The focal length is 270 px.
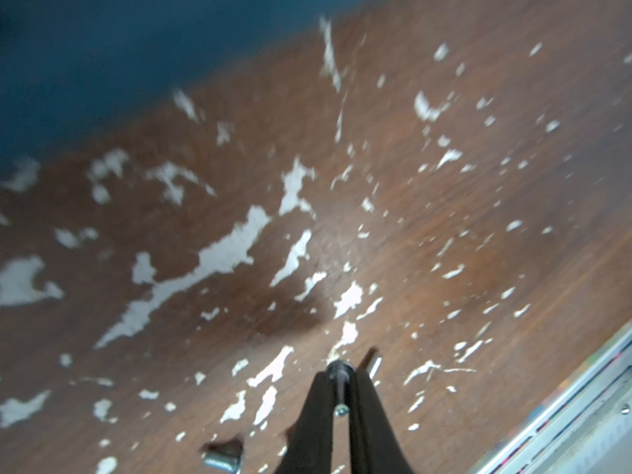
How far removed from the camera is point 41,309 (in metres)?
0.086

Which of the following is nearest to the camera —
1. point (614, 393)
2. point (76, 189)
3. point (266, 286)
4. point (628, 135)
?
point (76, 189)

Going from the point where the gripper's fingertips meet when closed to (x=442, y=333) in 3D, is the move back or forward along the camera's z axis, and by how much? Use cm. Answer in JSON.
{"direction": "forward", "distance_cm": 4.0}

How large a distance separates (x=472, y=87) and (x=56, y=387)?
0.178 m

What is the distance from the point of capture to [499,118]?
0.356ft

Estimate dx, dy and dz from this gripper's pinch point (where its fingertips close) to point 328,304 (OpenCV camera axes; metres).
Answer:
(-0.002, -0.023, 0.016)

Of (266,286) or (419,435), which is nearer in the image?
(266,286)

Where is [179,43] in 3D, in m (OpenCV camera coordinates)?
(-0.037, -0.049, 0.075)

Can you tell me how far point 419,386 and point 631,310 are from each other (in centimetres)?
19.6

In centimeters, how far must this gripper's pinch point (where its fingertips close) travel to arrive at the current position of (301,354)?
2.4

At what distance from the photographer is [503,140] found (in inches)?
4.43

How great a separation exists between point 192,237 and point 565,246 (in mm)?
194

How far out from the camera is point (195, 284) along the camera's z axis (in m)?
0.095

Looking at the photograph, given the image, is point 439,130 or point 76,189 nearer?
point 76,189

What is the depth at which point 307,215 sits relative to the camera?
0.099 metres

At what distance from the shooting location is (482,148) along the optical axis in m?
0.111

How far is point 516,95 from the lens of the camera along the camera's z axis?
0.108 meters

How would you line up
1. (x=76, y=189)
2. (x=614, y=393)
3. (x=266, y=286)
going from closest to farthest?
(x=76, y=189) < (x=266, y=286) < (x=614, y=393)

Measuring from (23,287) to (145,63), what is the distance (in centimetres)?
6.9

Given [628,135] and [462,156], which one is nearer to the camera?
[462,156]

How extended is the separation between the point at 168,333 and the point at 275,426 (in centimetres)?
6.4

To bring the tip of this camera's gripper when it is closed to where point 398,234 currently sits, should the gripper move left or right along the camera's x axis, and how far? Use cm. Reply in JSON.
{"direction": "right", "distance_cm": 2.8}

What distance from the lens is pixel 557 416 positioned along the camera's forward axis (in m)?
0.201

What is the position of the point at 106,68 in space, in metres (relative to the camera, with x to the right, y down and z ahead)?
(-0.054, -0.041, 0.072)

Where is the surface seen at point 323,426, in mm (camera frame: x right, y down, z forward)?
(2, 45, 69)

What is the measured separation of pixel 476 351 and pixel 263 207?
143 mm

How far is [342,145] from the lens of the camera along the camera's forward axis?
9.5 cm
